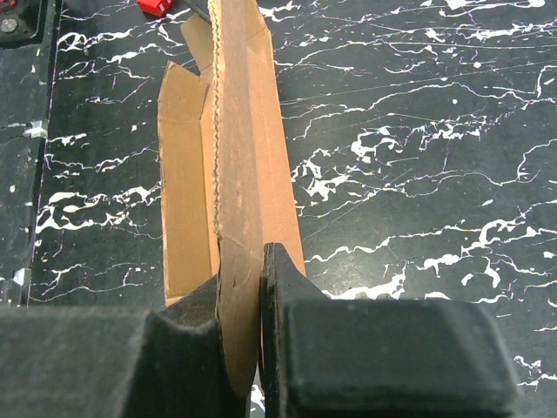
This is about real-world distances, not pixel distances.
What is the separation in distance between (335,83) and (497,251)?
21.1cm

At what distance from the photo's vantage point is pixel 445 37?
0.344 metres

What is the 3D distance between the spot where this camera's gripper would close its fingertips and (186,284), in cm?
12.9

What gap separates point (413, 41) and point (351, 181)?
0.555ft

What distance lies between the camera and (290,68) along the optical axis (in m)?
0.352

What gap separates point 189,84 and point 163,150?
2.79 inches

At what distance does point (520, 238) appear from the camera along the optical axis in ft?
0.906

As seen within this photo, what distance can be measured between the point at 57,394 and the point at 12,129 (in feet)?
1.465

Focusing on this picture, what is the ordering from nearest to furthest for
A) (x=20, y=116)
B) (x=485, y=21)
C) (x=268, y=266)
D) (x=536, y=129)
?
(x=268, y=266)
(x=536, y=129)
(x=485, y=21)
(x=20, y=116)

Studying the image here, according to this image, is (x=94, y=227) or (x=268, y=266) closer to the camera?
(x=268, y=266)

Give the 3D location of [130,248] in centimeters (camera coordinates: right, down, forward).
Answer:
(-13.4, 3.3, 30.8)

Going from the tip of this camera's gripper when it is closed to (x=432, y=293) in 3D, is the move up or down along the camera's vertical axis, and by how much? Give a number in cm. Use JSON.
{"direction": "down", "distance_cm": 4.7}

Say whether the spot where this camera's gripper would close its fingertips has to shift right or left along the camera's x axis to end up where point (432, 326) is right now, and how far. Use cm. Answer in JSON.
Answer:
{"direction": "right", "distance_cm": 2.3}

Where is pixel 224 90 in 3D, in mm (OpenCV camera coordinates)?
(-18, -40, 111)

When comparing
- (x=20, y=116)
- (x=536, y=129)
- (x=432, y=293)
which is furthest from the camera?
(x=20, y=116)

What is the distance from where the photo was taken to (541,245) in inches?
10.75

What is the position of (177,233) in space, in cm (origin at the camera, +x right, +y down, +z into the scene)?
(-7.9, 1.7, 26.6)

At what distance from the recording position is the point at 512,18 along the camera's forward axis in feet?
1.126

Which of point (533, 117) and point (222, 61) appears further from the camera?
point (533, 117)

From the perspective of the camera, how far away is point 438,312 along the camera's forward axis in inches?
1.34

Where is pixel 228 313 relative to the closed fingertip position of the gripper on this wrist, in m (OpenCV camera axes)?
(-0.004, 0.007, -0.070)

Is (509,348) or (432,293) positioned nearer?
(509,348)

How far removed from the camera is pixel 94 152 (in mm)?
344

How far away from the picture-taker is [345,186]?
0.305 meters

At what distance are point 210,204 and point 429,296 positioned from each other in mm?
193

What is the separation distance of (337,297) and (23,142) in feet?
1.183

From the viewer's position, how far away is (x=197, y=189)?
291 mm
